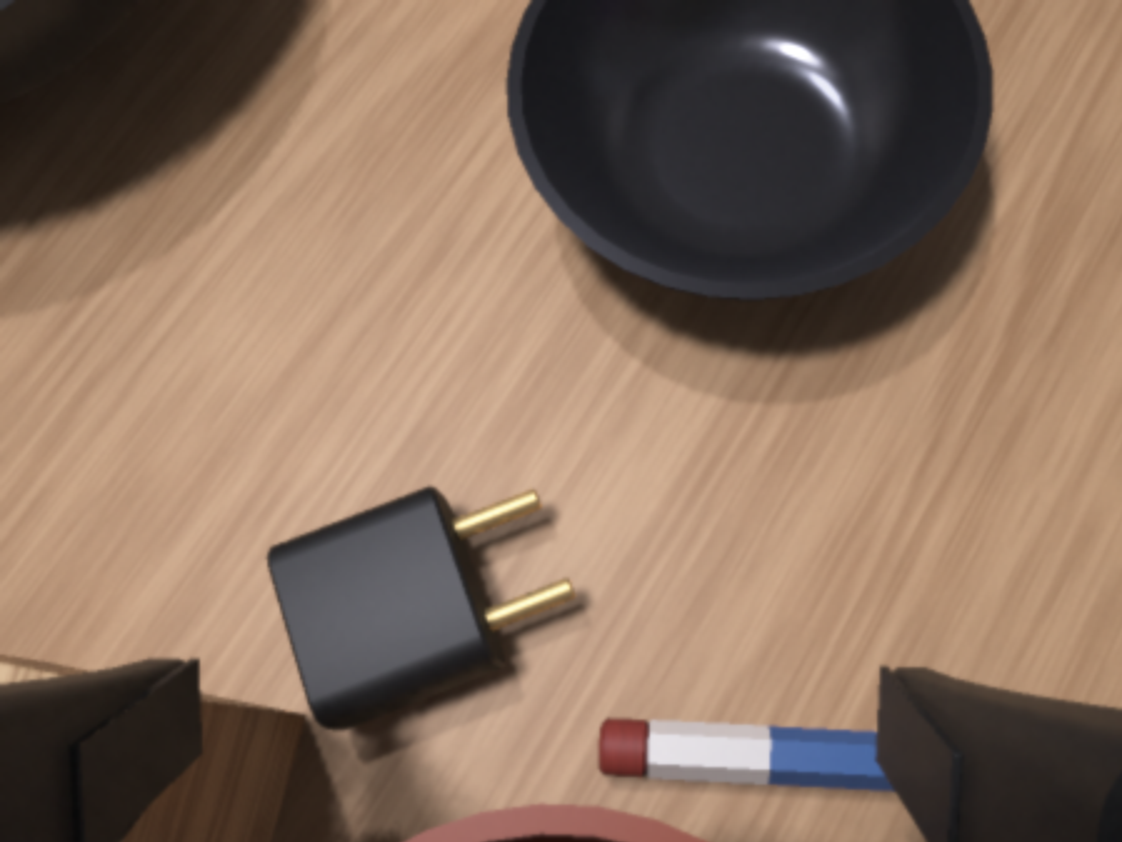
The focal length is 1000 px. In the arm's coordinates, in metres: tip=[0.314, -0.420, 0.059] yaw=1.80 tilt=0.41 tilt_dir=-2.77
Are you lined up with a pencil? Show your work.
Pencil: at (740, 753)
Spot straight below the gripper: (579, 724)
Offset right in the image ≈ 0.031 m
Offset up in the image ≈ -0.005 m
Image right, in the arm's axes = (cos(yaw), sin(yaw)) = (cos(1.80), sin(1.80)) = (-0.227, 0.974)
Image up, in the arm's axes = (-sin(yaw), cos(yaw)) = (-0.974, -0.227)
Move = offset right * image right + offset up * image up = 0.031 * (-0.227, 0.974) + (-0.005) * (-0.974, -0.227) = (-0.002, 0.031) m
Target = tip + move = (0.314, -0.420) + (-0.002, 0.031) = (0.312, -0.389) m
Distance to move = sqrt((-0.002)^2 + 0.031^2) = 0.031 m
Lined up (within 0.02 m)? 0.031 >= 0.02, so no
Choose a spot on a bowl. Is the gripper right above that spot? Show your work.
Bowl: at (750, 133)
Spot straight below the gripper: (579, 724)
Offset right in the image ≈ 0.035 m
Offset up in the image ≈ 0.128 m
Image right, in the arm's axes = (cos(yaw), sin(yaw)) = (cos(1.80), sin(1.80)) = (-0.227, 0.974)
Image up, in the arm's axes = (-sin(yaw), cos(yaw)) = (-0.974, -0.227)
Move = offset right * image right + offset up * image up = 0.035 * (-0.227, 0.974) + 0.128 * (-0.974, -0.227) = (-0.133, 0.005) m
Target = tip + move = (0.314, -0.420) + (-0.133, 0.005) = (0.181, -0.415) m
Distance to move = sqrt((-0.133)^2 + 0.005^2) = 0.133 m
Lined up (within 0.02 m)? 0.133 >= 0.02, so no
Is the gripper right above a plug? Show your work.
Plug: at (396, 605)
Spot straight below the gripper: (579, 724)
Offset right in the image ≈ -0.032 m
Offset up in the image ≈ 0.020 m
Image right, in the arm's axes = (cos(yaw), sin(yaw)) = (cos(1.80), sin(1.80)) = (-0.227, 0.974)
Image up, in the arm's axes = (-sin(yaw), cos(yaw)) = (-0.974, -0.227)
Move = offset right * image right + offset up * image up = -0.032 * (-0.227, 0.974) + 0.020 * (-0.974, -0.227) = (-0.012, -0.036) m
Target = tip + move = (0.314, -0.420) + (-0.012, -0.036) = (0.302, -0.456) m
Distance to move = sqrt((-0.012)^2 + (-0.036)^2) = 0.038 m
Lined up (within 0.02 m)? 0.038 >= 0.02, so no
